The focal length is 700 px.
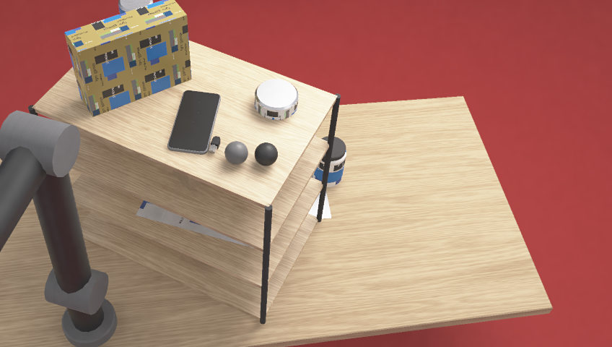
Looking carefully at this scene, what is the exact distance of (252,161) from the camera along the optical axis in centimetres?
129.2

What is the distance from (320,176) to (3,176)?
88.6cm

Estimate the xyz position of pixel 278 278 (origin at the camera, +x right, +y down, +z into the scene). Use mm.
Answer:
(-65, 244, 1631)

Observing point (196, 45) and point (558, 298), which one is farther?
point (558, 298)

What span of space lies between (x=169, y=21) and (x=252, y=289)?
648 mm

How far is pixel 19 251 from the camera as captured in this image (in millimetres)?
1637

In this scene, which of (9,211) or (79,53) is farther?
(79,53)

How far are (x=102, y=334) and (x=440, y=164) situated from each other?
0.96 m

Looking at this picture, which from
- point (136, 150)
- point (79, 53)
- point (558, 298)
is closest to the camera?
point (79, 53)

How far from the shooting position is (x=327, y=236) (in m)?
1.73

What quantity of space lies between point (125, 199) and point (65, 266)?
0.29 m

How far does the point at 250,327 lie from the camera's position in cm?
156.1

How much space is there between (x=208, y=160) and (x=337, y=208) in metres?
0.57

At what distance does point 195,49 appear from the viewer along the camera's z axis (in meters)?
1.47

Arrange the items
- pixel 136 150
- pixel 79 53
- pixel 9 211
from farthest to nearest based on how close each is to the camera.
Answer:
pixel 136 150
pixel 79 53
pixel 9 211

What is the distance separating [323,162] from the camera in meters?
1.74

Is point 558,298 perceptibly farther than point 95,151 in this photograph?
Yes

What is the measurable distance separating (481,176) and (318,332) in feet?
2.12

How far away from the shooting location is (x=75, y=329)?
1.49m

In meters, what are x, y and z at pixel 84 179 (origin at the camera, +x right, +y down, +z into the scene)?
(-0.501, 0.014, 1.592)

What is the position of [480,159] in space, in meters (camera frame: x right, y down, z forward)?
(0.476, -0.038, 1.919)

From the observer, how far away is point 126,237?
1671 mm

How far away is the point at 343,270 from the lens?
1.67 meters
